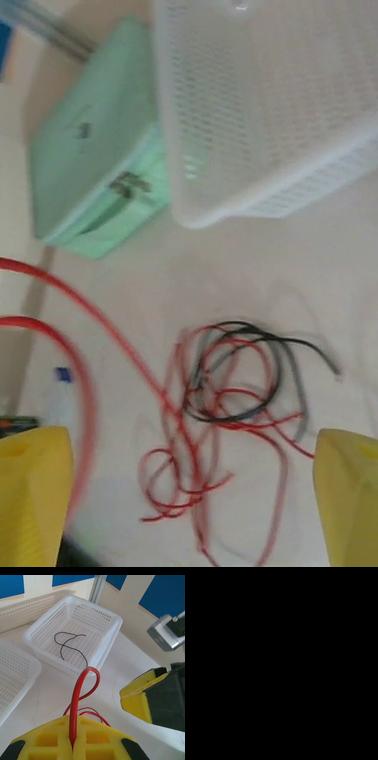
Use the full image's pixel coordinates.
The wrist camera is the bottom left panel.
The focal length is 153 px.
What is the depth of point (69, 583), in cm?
67.4
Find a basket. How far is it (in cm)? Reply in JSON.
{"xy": [97, 627], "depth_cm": 68.8}
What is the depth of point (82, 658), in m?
0.59
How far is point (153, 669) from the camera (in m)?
0.23
